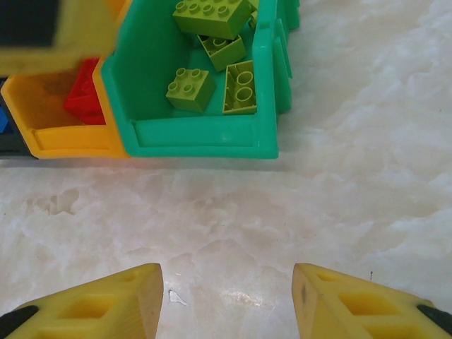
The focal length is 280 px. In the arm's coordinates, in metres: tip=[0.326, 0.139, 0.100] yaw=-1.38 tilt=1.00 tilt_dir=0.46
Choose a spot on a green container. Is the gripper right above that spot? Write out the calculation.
Green container: at (138, 73)
Going straight down, the gripper lands at: (284, 295)
Error right in the image ≈ -0.083 m
Error up in the image ≈ 0.157 m
Image right, in the arm's axes = (cos(yaw), sin(yaw)) = (cos(-1.38), sin(-1.38)) = (0.190, -0.982)
Image up, in the arm's axes = (-sin(yaw), cos(yaw)) = (0.982, 0.190)
Move = error right × image right + error up × image up = -0.083 × (0.190, -0.982) + 0.157 × (0.982, 0.190) = (0.138, 0.111) m
New position = tip + move = (0.326, 0.139) + (0.138, 0.111) = (0.464, 0.250) m
Length of the move = √(0.138² + 0.111²) = 0.177 m
Lined up (within 0.02 m)? 0.177 ≥ 0.02, so no
